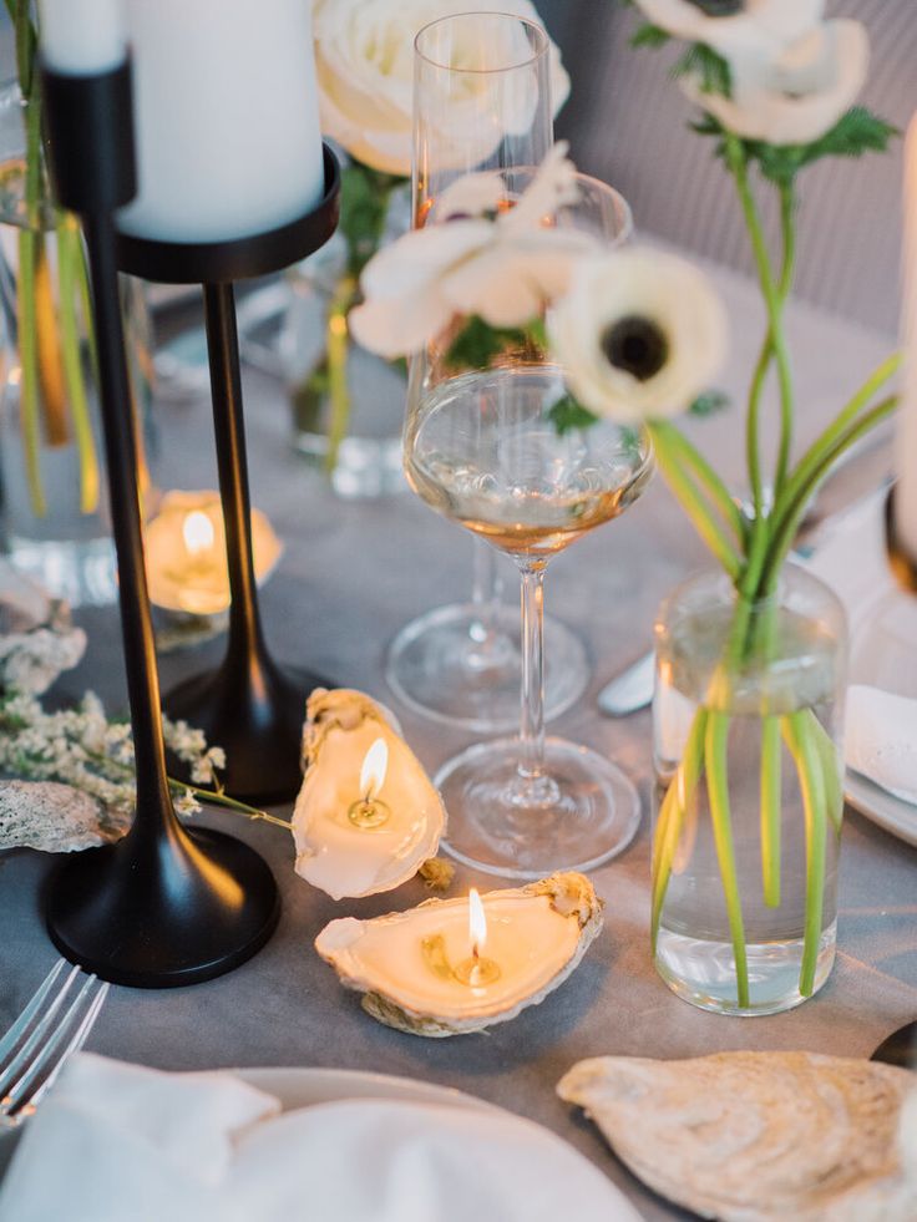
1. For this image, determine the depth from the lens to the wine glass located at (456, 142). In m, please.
around 0.792 metres
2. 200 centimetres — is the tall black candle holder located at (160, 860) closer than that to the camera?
yes
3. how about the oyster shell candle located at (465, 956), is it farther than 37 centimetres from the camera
yes
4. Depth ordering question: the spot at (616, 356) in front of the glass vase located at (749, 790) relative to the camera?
yes
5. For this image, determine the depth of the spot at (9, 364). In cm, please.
around 99.1 centimetres
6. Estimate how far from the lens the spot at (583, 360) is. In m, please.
around 0.629 metres
